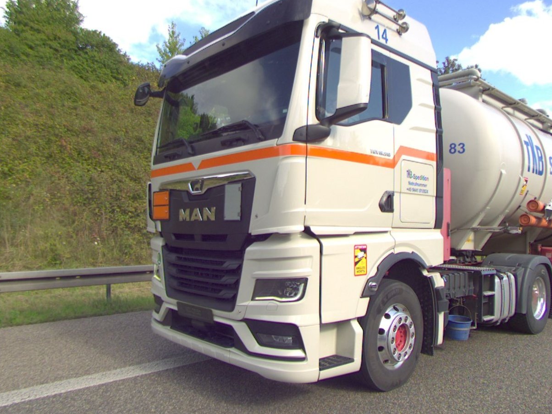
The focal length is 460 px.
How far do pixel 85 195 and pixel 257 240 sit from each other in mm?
10839

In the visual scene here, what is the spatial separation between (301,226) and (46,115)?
629 inches

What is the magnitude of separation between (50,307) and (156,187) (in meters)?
5.52

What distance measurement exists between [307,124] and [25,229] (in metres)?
10.3

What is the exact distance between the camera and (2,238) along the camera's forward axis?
10689 mm

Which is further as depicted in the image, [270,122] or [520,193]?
[520,193]

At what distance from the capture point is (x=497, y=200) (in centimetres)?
648

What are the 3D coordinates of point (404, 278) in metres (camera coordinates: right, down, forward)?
(1.40, 0.76, 5.04)

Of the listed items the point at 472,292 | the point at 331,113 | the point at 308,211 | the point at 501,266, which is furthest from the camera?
the point at 501,266

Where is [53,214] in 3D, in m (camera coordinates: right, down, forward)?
(-6.27, 0.19, 12.54)

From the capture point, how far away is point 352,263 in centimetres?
373

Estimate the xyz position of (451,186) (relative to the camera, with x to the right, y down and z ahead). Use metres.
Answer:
(2.10, -0.24, 5.58)

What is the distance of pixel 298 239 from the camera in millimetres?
3506

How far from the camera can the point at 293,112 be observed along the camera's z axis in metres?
3.50

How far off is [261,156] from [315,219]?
26.2 inches

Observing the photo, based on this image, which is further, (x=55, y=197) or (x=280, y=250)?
(x=55, y=197)

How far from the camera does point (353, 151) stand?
3791 millimetres

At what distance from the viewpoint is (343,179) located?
3.70 m

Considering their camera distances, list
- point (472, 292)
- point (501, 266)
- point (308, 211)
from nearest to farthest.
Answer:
point (308, 211) → point (472, 292) → point (501, 266)

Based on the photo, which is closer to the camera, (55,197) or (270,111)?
(270,111)

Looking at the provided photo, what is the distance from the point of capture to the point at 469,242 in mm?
6925

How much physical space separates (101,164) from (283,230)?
12.7 metres

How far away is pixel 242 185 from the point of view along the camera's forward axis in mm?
3768
